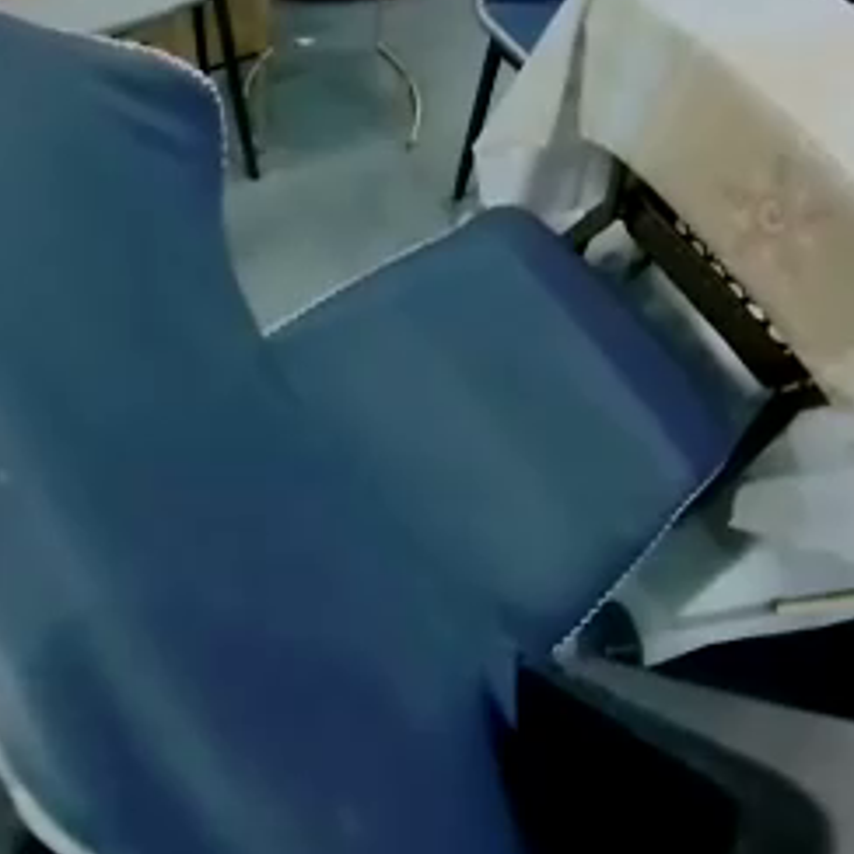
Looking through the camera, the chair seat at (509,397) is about 0.45 metres away.
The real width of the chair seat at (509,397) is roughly 0.34 metres.
